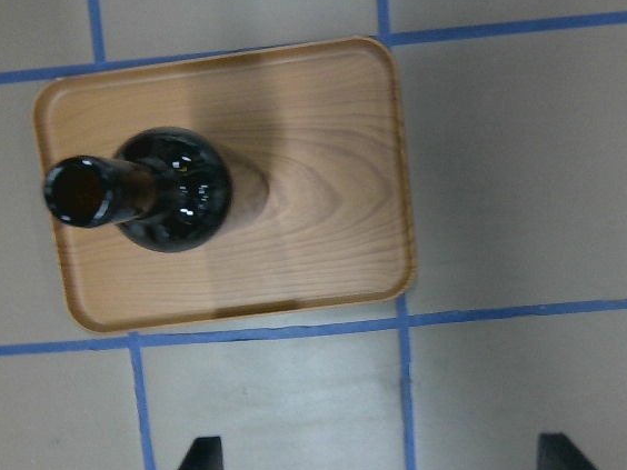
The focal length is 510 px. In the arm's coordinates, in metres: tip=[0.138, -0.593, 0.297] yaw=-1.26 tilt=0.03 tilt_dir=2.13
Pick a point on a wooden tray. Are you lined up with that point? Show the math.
Wooden tray: pixel (309, 112)
Going straight down, the gripper lands at: (361, 288)
Gap right in the image ≈ -0.043 m
Gap up in the image ≈ 0.153 m
Image right, in the arm's axes = (cos(yaw), sin(yaw)) = (cos(-1.26), sin(-1.26)) = (0.306, -0.952)
Image up, in the arm's axes = (-sin(yaw), cos(yaw)) = (0.952, 0.306)
Move = gap right × image right + gap up × image up = -0.043 × (0.306, -0.952) + 0.153 × (0.952, 0.306) = (0.132, 0.088) m
New position = tip + move = (0.138, -0.593) + (0.132, 0.088) = (0.270, -0.505) m
Length of the move = √(0.132² + 0.088²) = 0.159 m
Lined up (within 0.02 m)? 0.159 ≥ 0.02, so no
